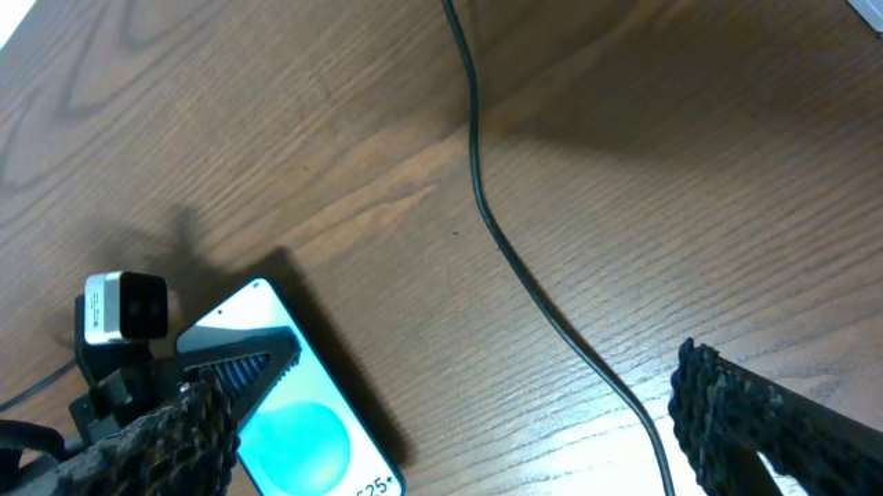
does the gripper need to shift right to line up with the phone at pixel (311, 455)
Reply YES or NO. NO
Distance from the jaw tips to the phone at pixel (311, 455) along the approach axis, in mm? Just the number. 126
